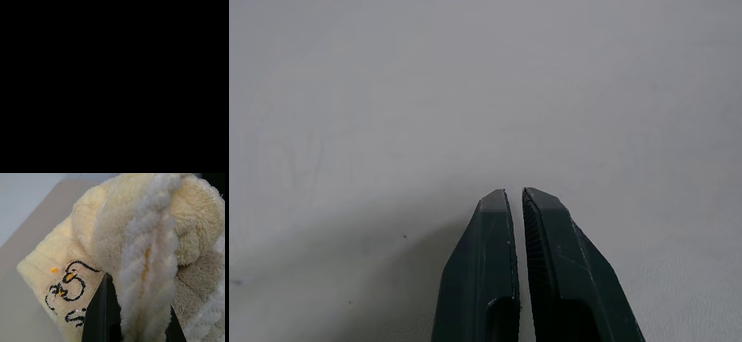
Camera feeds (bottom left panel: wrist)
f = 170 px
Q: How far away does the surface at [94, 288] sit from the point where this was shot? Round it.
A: ~0.10 meters
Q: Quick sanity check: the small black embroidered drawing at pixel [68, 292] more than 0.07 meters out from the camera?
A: yes
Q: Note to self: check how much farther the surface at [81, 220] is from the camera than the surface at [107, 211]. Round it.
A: ~0.04 meters
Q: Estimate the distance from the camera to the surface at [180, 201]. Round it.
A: ~0.07 meters
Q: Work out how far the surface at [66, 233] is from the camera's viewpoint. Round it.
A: ~0.13 meters
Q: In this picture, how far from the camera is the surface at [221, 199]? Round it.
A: ~0.07 meters
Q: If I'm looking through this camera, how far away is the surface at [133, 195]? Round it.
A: ~0.06 meters
